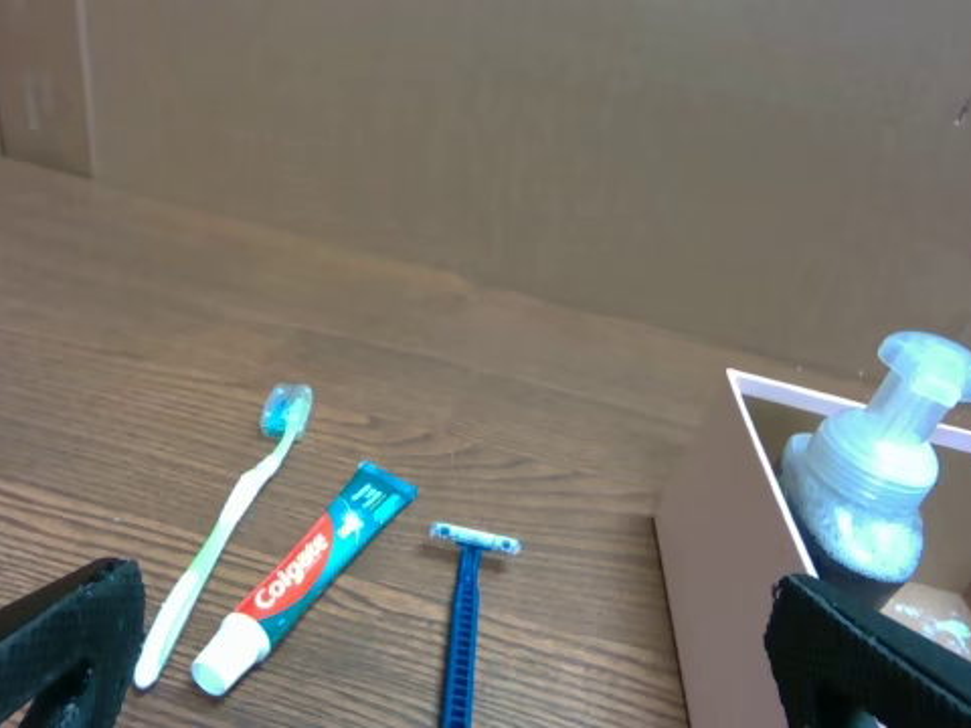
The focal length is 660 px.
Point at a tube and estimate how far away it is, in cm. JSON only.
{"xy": [377, 494], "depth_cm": 33.8}
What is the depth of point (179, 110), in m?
0.587
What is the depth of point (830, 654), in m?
0.080
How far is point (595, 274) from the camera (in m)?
0.601
